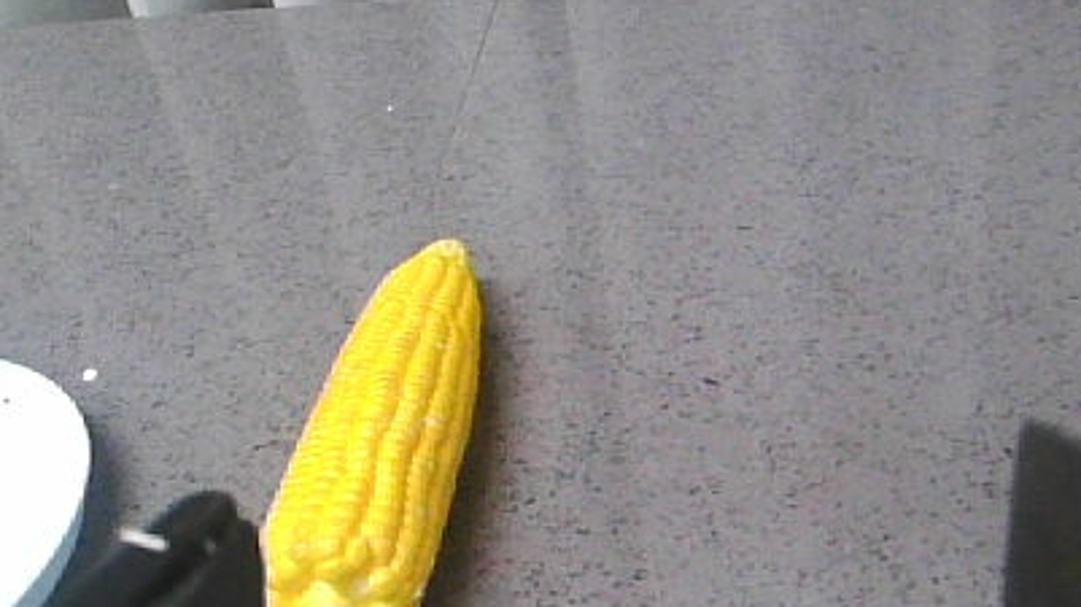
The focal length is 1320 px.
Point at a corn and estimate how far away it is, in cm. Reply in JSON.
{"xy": [351, 530], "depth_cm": 35.0}
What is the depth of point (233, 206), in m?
0.592
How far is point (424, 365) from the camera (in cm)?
41.2
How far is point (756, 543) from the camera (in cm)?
39.2
